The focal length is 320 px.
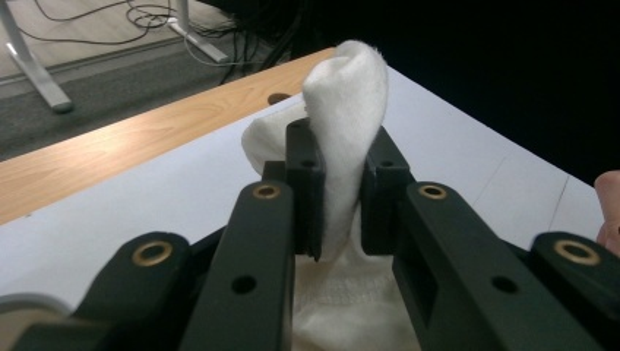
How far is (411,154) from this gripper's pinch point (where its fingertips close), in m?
0.38

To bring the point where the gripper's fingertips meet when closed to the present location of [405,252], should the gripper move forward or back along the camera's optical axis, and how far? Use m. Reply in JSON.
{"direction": "back", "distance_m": 0.022}

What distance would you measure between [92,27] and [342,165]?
6.840ft

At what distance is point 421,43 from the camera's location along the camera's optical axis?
109.7cm

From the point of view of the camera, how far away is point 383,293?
11.0 centimetres

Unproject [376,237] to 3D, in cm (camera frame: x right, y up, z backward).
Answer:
(2.0, -1.9, -9.5)

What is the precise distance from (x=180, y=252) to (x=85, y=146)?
1.295 feet

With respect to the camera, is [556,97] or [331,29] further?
[331,29]

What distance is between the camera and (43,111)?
47.25 inches

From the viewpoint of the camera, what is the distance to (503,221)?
408mm

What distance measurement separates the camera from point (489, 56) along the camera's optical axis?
955 mm

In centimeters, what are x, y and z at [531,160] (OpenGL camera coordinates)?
(36.3, 2.5, -51.6)

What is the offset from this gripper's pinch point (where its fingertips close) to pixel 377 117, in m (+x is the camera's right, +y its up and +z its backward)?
(0.016, 0.013, 0.009)

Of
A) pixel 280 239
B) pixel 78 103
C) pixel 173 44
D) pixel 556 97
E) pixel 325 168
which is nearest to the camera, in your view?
pixel 280 239

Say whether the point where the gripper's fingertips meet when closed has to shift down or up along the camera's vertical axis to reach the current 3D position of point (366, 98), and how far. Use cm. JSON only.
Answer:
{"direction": "up", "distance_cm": 1.8}

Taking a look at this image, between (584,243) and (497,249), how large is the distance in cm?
2.1

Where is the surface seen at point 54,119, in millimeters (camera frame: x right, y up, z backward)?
(-966, 213, -1191)

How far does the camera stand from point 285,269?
0.190 ft

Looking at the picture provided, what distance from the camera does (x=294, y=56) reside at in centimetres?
161.1

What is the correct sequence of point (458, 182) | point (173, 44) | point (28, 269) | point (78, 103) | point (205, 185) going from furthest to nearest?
point (173, 44)
point (78, 103)
point (458, 182)
point (205, 185)
point (28, 269)

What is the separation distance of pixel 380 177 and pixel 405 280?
0.03 m

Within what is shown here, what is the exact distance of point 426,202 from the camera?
7.7 centimetres

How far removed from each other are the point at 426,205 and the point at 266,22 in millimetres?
1903

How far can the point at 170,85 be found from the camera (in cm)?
147.4

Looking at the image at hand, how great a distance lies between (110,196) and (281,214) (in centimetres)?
30.7

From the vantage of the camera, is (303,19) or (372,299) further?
(303,19)
